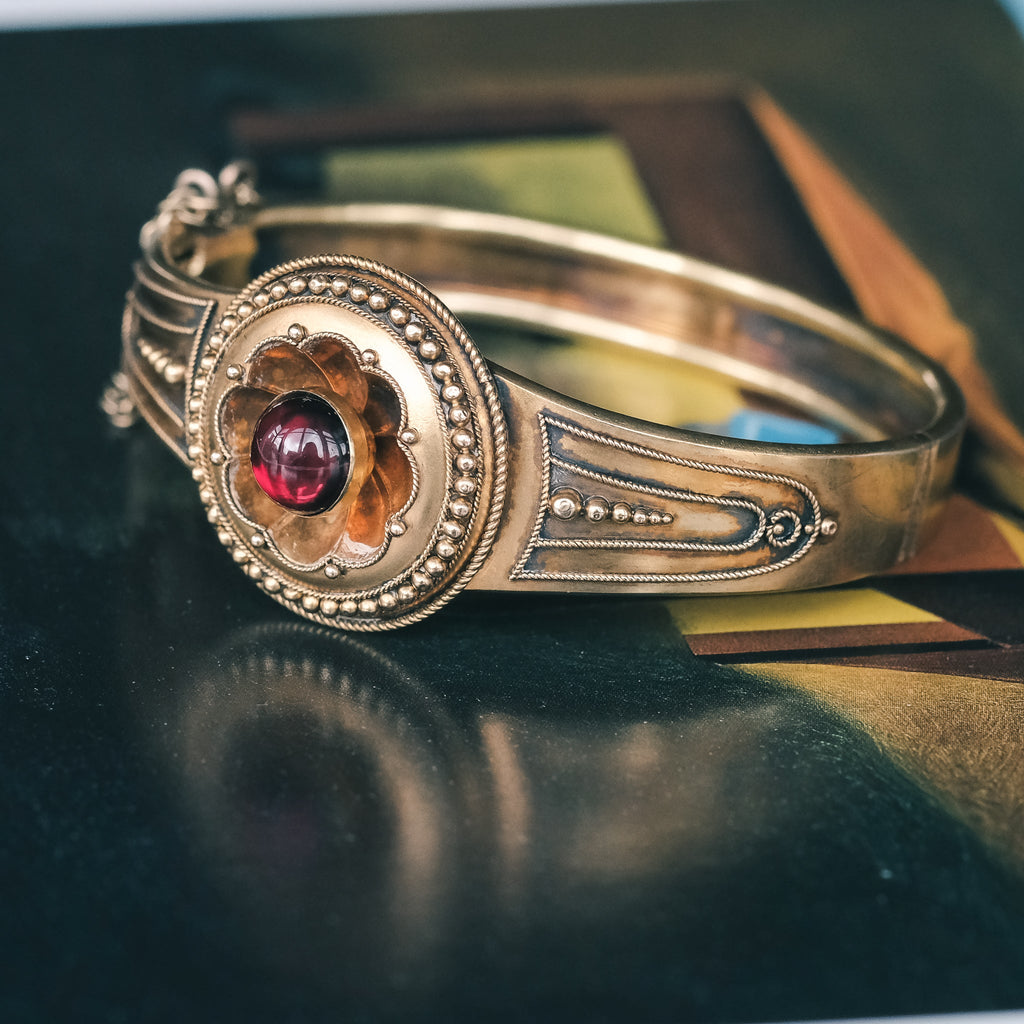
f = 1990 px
Query: Taking 60 millimetres as the threshold, is the round medallion beyond it from the camera?
Result: yep
Query: Taking 280 millimetres as the threshold, is the scalloped flower petal motif beyond it from the camera?
Result: nope
Query: Taking 340 millimetres as the threshold, is the engraved scroll detail near (679,521) beyond it from the camera?
Result: nope
Query: Taking 50 millimetres as the threshold, is the gold bangle beyond it from the camera?
Result: yep
Query: Taking 200 millimetres as the threshold, is pixel (845,812) beyond it from the camera?
Result: nope
Query: Taking 90 millimetres as the threshold, is pixel (869,830) beyond it from the camera?
Result: yep
Query: How far from the camera would you say pixel (722,696) is in mm? No need to be exact. Spell it out.
Result: one hundred thirty-eight millimetres
Query: distance from camera to pixel (111,629) in mm? No need to be exact. Spell it out.
Result: one hundred forty-two millimetres
